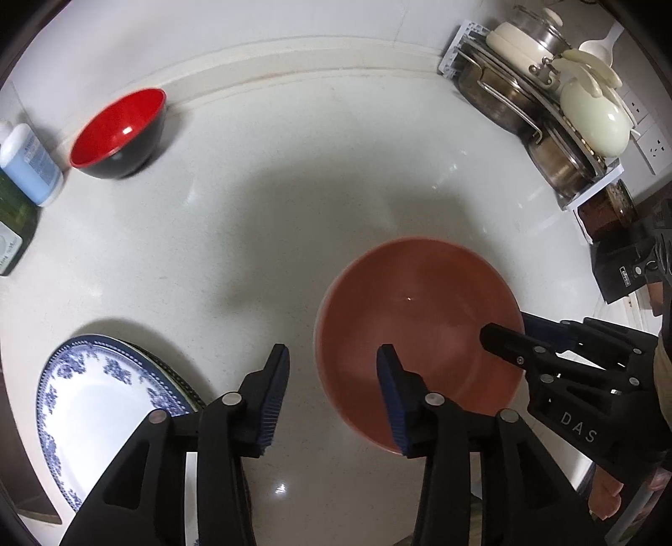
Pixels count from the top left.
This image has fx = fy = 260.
1. Work out whether the spot at (470, 379) or the white counter located at (294, 189) is the more distant one.
The white counter located at (294, 189)
2. How far is the spot at (483, 164) away from the spot at (281, 161)? Report lengths in centimetres. Round it.
Around 28cm
3. Where in the image do you see the terracotta bowl, and how far from the camera (in centimetres)?
(416, 336), 17cm
